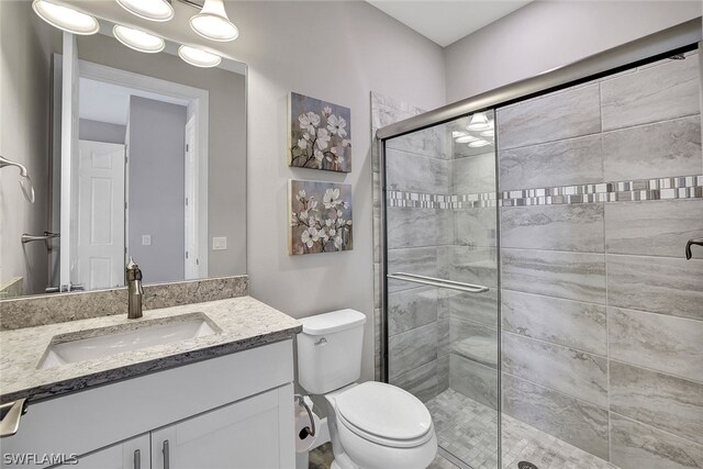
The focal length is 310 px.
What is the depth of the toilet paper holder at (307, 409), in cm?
138.5
